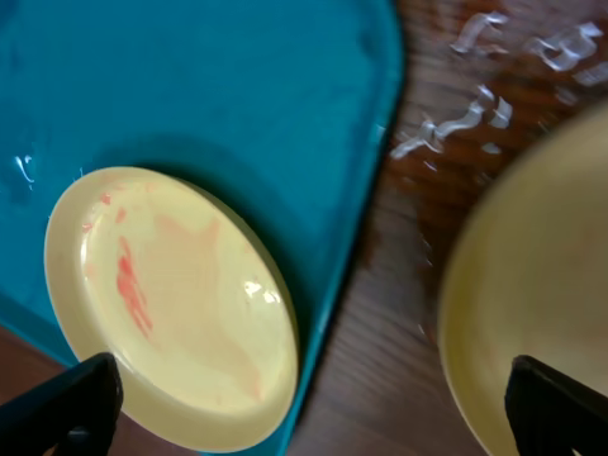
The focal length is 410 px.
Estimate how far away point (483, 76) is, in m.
0.16
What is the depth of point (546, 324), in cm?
17.9
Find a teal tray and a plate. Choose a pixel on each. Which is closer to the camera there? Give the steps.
Teal tray: at (232, 94), depth ≈ 20.3 cm
Plate: at (170, 298), depth ≈ 26.8 cm
Comparison: 20.3 < 26.8
Closer to the camera: teal tray
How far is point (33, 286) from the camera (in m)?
0.34
